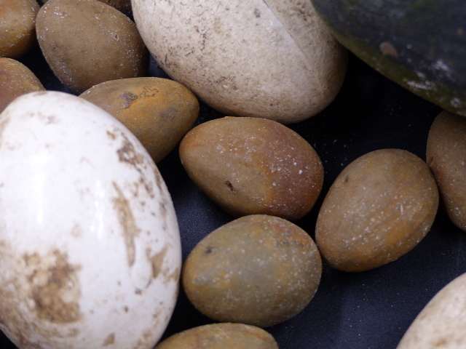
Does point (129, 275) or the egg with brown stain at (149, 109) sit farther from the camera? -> the egg with brown stain at (149, 109)
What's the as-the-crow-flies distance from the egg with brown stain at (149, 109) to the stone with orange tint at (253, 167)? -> 4.8cm
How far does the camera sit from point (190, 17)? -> 29.5cm
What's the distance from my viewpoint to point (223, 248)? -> 27.1cm
